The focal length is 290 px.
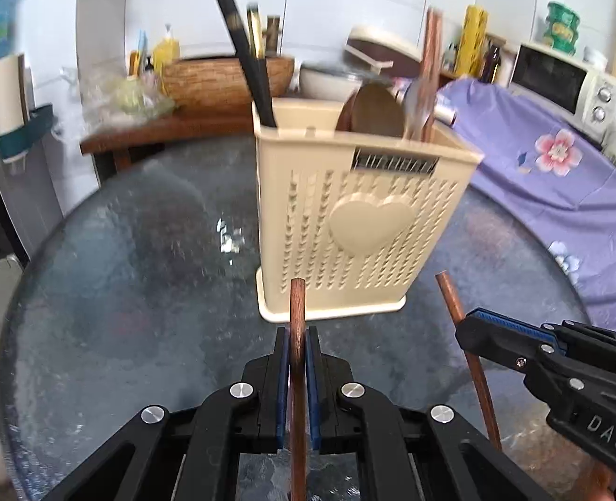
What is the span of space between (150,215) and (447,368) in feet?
1.20

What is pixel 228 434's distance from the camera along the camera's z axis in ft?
0.19

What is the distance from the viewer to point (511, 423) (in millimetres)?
171

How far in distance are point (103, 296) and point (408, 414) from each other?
0.27 metres

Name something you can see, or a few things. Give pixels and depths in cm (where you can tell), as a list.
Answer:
- cream holder (360, 217): 16.9 cm
- glass table (121, 273)

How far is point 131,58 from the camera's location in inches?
27.55

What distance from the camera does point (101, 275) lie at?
239 mm

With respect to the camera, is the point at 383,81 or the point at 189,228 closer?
the point at 189,228

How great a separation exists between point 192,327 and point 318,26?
3.689ft

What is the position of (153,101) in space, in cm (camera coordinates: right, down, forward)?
(-39.5, -39.1, 59.5)

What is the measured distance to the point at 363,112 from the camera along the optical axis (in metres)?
0.17

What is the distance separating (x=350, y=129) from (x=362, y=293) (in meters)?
0.13

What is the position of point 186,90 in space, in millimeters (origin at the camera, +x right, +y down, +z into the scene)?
(-297, -402, 590)

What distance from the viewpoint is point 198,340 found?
0.21 m

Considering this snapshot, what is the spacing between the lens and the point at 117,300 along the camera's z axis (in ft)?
0.73

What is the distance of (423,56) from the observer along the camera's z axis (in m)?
0.18

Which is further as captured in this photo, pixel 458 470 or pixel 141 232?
pixel 141 232

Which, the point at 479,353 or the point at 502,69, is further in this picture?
the point at 502,69
